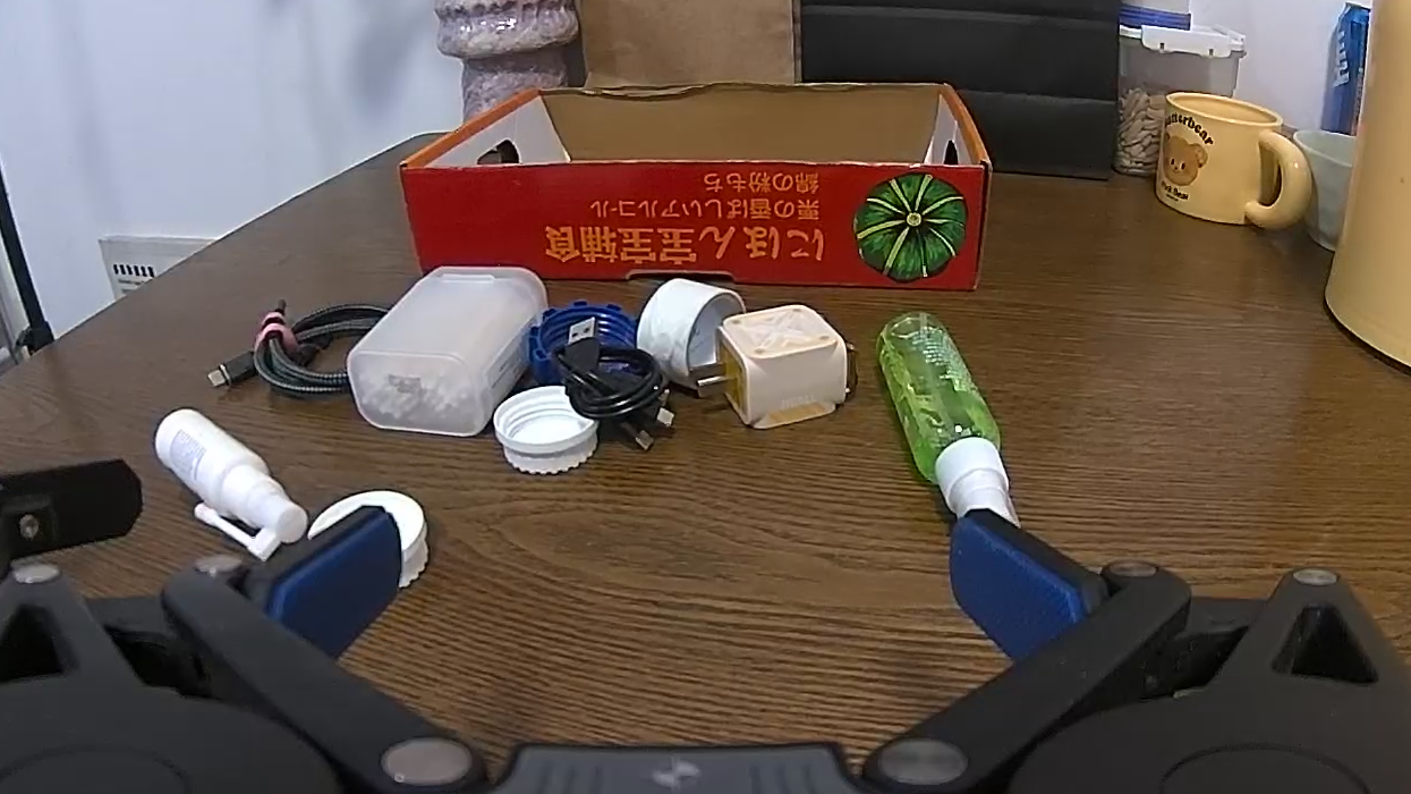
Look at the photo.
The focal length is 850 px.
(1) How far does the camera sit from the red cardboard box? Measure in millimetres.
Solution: Roughly 423 mm.
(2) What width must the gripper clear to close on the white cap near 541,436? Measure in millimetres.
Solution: Roughly 31 mm.
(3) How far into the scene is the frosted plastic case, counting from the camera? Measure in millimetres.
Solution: Roughly 326 mm.
